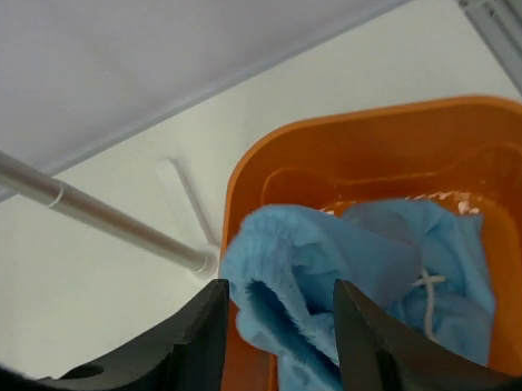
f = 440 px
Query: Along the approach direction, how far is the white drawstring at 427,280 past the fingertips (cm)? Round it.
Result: The white drawstring at 427,280: 16 cm.
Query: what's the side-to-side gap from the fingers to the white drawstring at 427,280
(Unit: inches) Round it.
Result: Roughly 6 in to the right for the white drawstring at 427,280.
